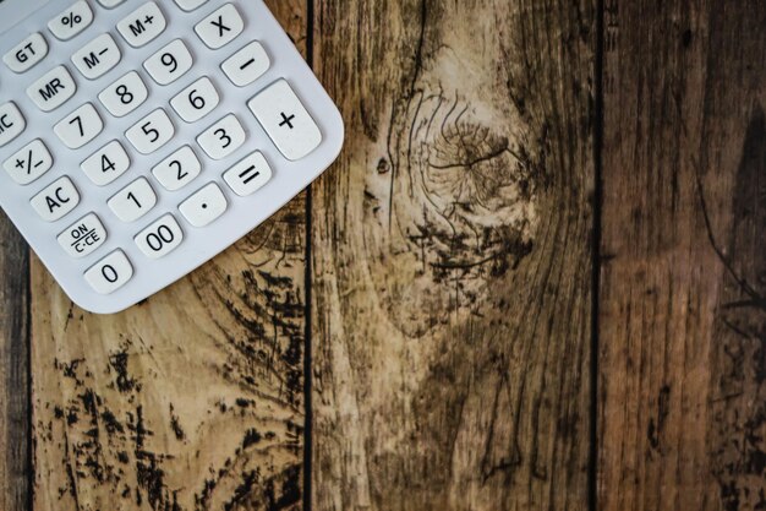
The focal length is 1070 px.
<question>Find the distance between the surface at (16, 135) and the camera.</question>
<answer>34.0 cm or so.</answer>
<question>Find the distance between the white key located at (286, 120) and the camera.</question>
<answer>33.4 cm or so.</answer>
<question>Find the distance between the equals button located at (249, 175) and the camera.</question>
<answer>33.6 cm or so.</answer>
